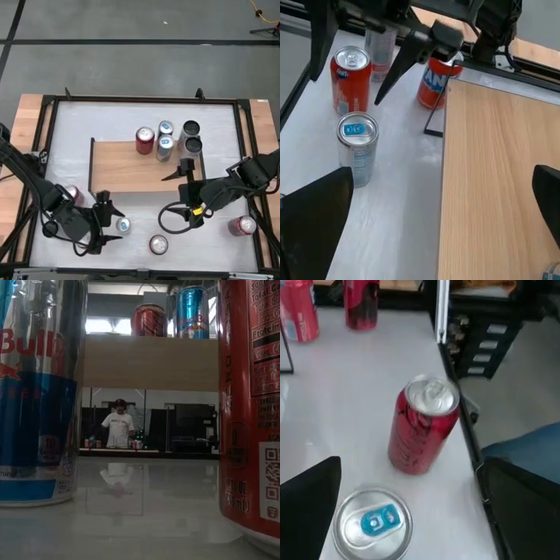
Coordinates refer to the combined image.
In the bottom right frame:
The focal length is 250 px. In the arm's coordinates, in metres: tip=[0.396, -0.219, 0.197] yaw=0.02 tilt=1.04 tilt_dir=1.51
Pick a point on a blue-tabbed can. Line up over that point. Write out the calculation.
Blue-tabbed can: at (372, 521)
Going straight down, the gripper lands at: (391, 516)
Offset right in the image ≈ -0.012 m
Offset up in the image ≈ -0.004 m
Image right, in the arm's axes = (cos(yaw), sin(yaw)) = (cos(0.02), sin(0.02)) = (1.000, 0.020)
Image up, in the arm's axes = (-sin(yaw), cos(yaw)) = (-0.020, 1.000)
Move = offset right * image right + offset up * image up = -0.012 * (1.000, 0.020) + (-0.004) * (-0.020, 1.000) = (-0.012, -0.004) m
Goal = tip + move = (0.396, -0.219) + (-0.012, -0.004) = (0.384, -0.223) m
Length of the move = sqrt((-0.012)^2 + (-0.004)^2) = 0.013 m
Already lined up (within 0.02 m)? 0.013 < 0.02, so yes
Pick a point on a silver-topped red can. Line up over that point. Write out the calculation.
Silver-topped red can: at (421, 434)
Going straight down, the gripper lands at: (391, 516)
Offset right in the image ≈ 0.036 m
Offset up in the image ≈ 0.092 m
Image right, in the arm's axes = (cos(yaw), sin(yaw)) = (cos(0.02), sin(0.02)) = (1.000, 0.020)
Image up, in the arm's axes = (-sin(yaw), cos(yaw)) = (-0.020, 1.000)
Move = offset right * image right + offset up * image up = 0.036 * (1.000, 0.020) + 0.092 * (-0.020, 1.000) = (0.034, 0.093) m
Goal = tip + move = (0.396, -0.219) + (0.034, 0.093) = (0.430, -0.126) m
Length of the move = sqrt(0.034^2 + 0.093^2) = 0.099 m
Already lined up (within 0.02 m)? 0.099 >= 0.02, so no
